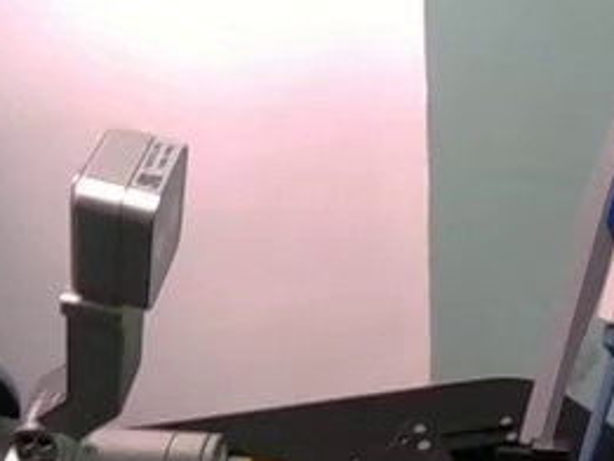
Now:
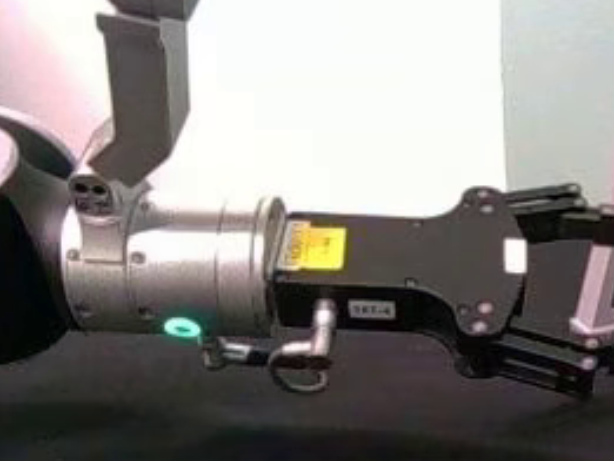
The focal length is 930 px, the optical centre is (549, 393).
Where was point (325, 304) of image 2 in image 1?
out of view
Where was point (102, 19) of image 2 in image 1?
[66, 306]
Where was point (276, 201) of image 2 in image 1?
[219, 441]
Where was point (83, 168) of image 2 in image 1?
[30, 422]
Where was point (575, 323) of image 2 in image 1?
out of view
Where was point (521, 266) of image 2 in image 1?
out of view
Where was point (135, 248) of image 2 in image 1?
out of view
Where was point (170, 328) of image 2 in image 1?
out of view
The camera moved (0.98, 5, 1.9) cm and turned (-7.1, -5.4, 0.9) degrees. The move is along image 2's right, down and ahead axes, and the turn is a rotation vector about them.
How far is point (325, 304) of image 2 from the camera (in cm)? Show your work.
In image 1: out of view, so can't triangulate
Depth by eye ≈ 35.4 cm
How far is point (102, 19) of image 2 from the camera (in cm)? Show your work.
In image 1: (66, 306)
Lens distortion: small
Without the rotation = (66, 306) rotated by (7.1, 5.4, -0.9) degrees = (163, 201)
Disparity in y = 201 - 19 = 182 px
Pixels from centre = 201 - 393 = -192 px
Depth = (focal length * move down - pixels from centre * move ahead) / disparity = (930 * 5 - (-192) * 1.9) / 182 = (4650 - (-364.8)) / 182 = 5014.8 / 182 = 27.6 cm
